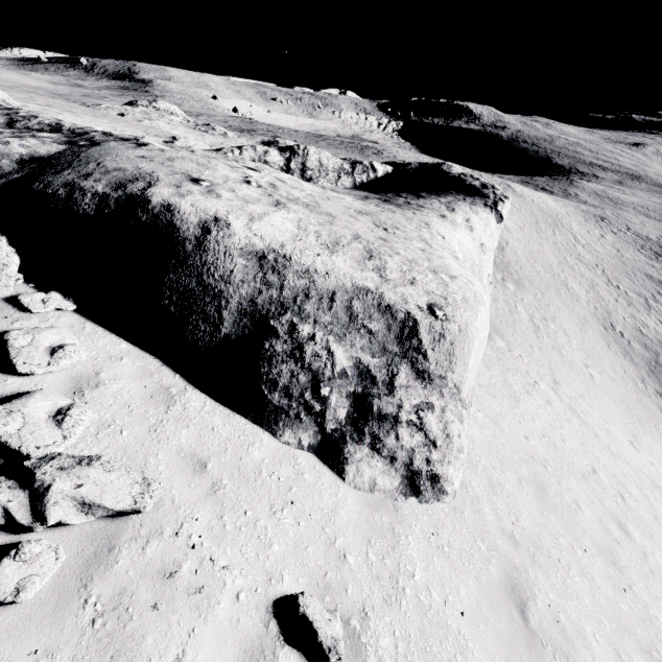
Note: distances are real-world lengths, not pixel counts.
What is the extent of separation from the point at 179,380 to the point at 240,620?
143 inches

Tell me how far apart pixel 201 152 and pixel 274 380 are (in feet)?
25.7

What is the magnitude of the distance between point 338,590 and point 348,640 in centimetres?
49

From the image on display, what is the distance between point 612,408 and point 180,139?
3339cm

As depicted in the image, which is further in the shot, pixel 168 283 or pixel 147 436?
pixel 168 283

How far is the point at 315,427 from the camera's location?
6.02 metres

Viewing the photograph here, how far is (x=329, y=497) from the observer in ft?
17.6

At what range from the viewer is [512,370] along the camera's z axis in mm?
17624

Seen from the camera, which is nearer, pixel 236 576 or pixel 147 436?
pixel 236 576

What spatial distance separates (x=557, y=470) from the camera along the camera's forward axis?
1037cm

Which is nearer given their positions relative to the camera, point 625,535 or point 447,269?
point 447,269

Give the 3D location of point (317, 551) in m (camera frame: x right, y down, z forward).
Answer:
(-0.18, 3.02, 4.58)

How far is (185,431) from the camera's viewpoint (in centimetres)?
514

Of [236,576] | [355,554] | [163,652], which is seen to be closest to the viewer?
[163,652]

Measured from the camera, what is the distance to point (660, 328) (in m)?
36.3

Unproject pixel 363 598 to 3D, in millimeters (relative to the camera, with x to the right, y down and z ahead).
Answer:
(430, 3492, 4361)

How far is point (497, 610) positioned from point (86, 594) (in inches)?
220

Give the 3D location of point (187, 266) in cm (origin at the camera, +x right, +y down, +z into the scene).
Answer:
(-266, -119, 618)

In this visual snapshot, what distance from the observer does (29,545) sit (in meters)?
3.21

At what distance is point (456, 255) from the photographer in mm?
11638

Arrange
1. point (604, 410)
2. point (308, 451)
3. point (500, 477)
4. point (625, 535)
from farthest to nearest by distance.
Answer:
point (604, 410) > point (625, 535) > point (500, 477) > point (308, 451)

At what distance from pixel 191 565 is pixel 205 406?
2403 millimetres

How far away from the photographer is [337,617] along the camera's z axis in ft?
12.8
